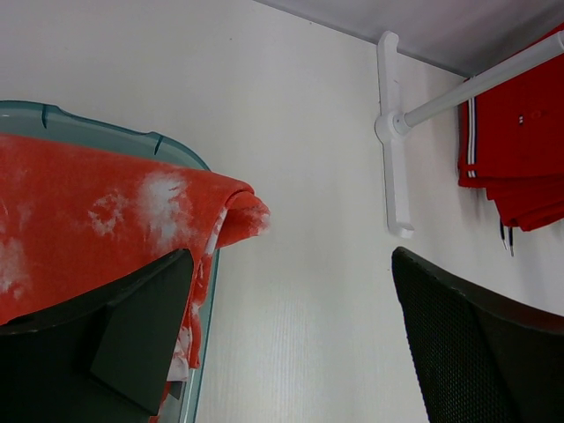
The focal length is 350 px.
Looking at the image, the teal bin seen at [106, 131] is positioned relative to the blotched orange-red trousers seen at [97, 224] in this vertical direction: up.
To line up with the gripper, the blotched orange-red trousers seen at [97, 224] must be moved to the right in this image.
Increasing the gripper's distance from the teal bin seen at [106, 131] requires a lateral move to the right.
